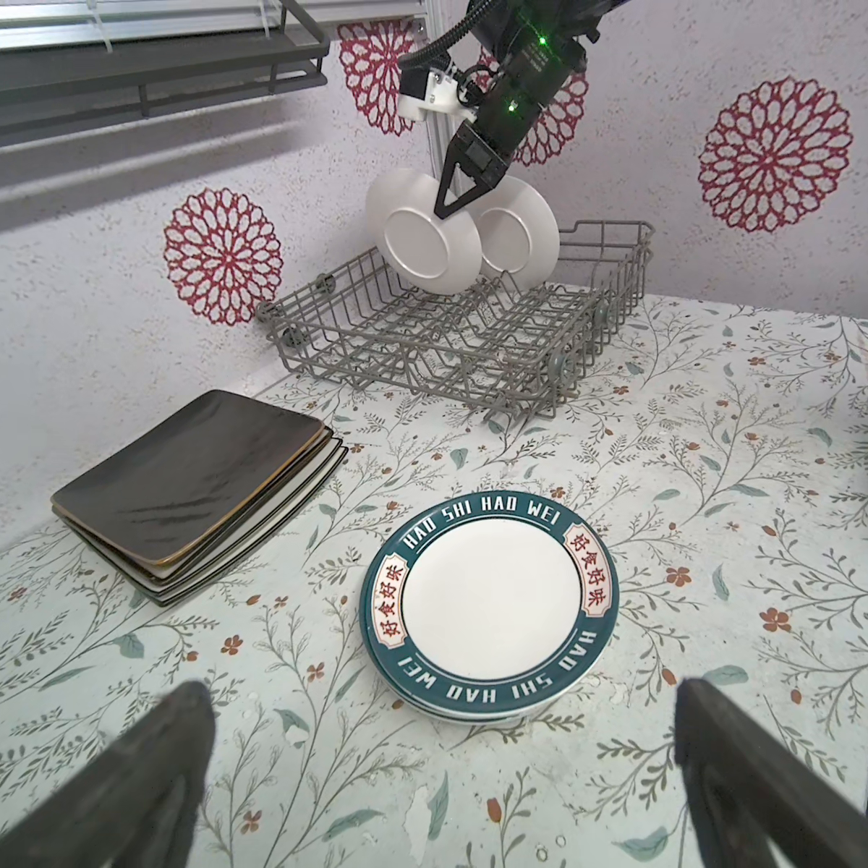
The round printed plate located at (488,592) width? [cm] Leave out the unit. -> 18.2
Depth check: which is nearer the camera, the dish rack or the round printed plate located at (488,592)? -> round printed plate
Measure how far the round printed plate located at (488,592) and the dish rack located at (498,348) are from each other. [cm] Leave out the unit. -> 39.3
